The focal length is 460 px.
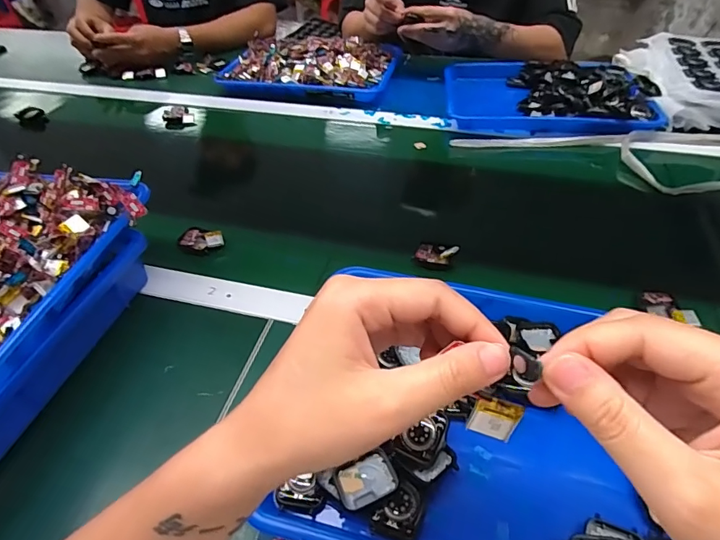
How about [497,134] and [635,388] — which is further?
[497,134]

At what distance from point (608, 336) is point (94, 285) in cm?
42.8

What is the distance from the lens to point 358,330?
178 mm

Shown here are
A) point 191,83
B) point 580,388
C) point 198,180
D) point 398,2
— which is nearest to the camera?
point 580,388

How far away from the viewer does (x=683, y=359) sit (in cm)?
15.4

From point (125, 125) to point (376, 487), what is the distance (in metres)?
1.128

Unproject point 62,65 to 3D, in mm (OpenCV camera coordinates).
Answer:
(-856, -589, 1311)

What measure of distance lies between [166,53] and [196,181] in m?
0.574

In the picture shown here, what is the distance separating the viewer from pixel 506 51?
0.879 meters

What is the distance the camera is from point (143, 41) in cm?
93.6

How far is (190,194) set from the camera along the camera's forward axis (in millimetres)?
1484

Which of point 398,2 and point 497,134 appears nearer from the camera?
point 497,134

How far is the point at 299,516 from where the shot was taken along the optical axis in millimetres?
322

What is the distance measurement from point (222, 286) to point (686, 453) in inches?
17.30

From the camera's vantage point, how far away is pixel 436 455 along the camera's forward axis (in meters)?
0.332

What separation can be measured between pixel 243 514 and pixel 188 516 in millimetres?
27

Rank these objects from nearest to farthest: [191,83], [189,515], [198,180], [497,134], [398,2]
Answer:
[189,515] < [497,134] < [398,2] < [191,83] < [198,180]

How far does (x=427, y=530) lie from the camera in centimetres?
31.8

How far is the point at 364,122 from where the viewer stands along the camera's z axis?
774mm

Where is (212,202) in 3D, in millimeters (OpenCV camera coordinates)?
(-505, -231, 1561)

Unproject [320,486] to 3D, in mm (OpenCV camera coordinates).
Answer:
(-28, 156, 327)

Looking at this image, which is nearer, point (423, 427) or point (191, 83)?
point (423, 427)

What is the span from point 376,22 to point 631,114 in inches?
18.77
